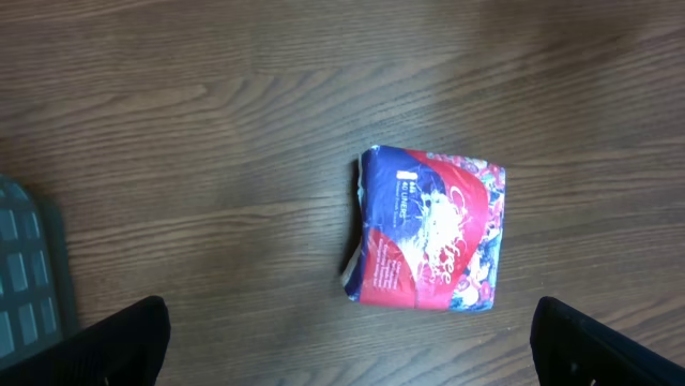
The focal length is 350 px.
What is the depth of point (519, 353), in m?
0.344
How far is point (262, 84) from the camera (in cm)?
34.1
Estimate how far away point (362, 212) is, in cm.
29.5
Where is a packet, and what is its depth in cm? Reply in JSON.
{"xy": [435, 231], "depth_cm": 28.1}
